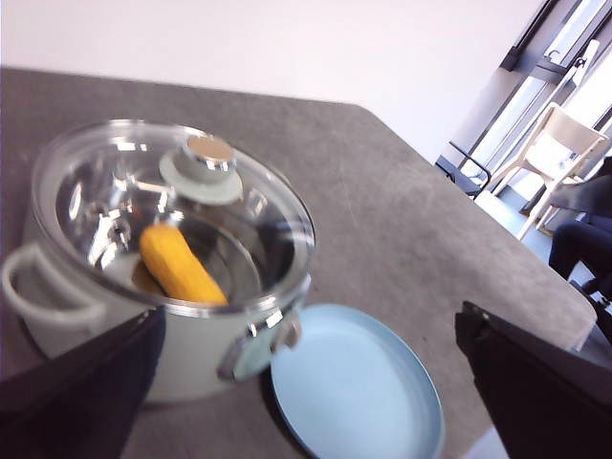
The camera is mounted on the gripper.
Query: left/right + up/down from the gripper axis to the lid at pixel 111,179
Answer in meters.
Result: Left 0.187 m; down 0.025 m.
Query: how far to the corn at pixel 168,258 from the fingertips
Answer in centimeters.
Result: 28.7 cm.
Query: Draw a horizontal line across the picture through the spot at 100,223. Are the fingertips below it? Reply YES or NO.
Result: YES.
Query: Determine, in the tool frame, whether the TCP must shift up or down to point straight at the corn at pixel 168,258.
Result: Down.
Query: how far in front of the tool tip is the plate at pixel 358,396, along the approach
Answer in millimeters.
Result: 254 mm.
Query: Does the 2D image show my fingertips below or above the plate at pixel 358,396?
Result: Above.
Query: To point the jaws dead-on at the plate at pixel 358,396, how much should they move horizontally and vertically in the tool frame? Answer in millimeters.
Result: Right 48 mm; down 254 mm.
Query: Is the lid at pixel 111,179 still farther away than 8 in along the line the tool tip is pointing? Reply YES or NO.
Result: YES.
